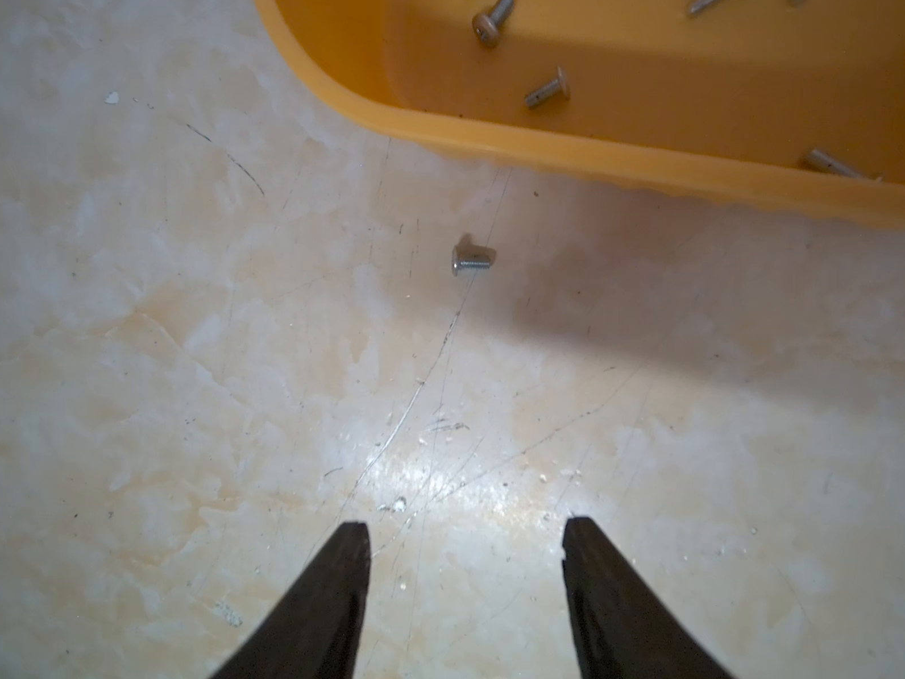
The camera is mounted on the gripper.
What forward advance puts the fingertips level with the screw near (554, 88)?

I'd say 10.2 centimeters.

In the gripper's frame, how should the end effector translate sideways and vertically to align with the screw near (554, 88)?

You'd move 3.4 centimeters right and 10.0 centimeters up.

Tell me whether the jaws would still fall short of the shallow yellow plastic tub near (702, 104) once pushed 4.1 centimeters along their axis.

yes

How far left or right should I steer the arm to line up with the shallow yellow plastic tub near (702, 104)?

Estimate: 8.6 centimeters right.

